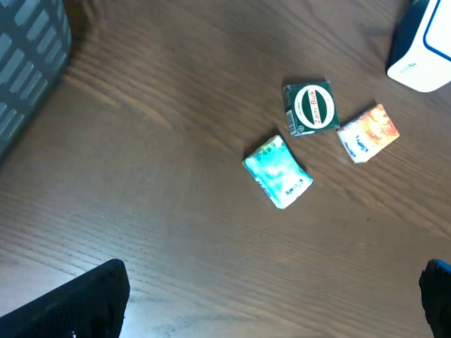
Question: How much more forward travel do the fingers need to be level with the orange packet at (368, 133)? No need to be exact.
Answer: Roughly 32 centimetres

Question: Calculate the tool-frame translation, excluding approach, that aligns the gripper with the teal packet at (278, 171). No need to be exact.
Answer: Right: 1 centimetre / down: 9 centimetres

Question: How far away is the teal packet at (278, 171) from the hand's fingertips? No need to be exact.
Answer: Roughly 27 centimetres

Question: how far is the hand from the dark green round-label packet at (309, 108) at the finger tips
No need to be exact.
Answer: Roughly 32 centimetres

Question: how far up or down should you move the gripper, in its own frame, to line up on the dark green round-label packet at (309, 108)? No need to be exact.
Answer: Down: 3 centimetres

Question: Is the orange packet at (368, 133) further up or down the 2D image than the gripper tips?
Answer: Up

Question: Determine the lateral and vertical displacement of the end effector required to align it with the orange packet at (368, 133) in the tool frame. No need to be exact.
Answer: Right: 13 centimetres / down: 7 centimetres

